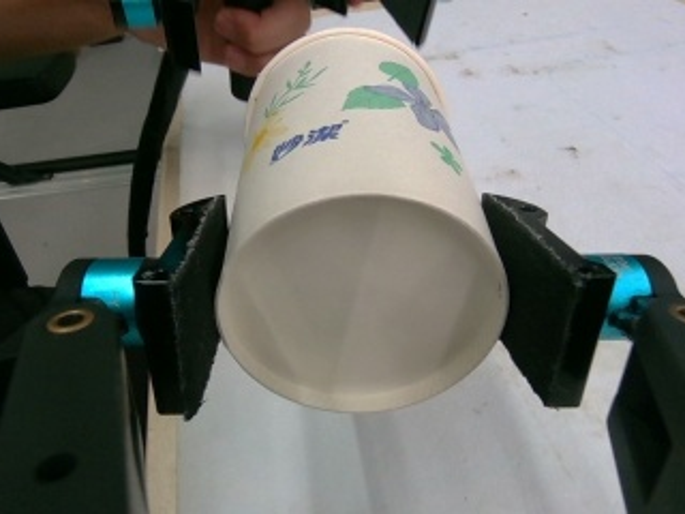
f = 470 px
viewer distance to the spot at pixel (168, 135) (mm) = 349
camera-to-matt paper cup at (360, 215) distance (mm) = 75
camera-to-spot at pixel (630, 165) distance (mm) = 300
